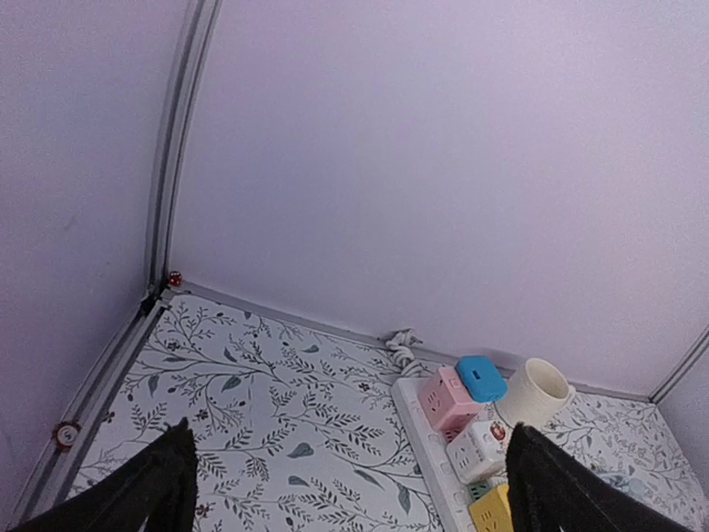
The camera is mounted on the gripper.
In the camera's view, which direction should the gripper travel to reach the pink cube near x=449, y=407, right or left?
Right

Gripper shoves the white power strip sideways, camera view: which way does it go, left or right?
Right

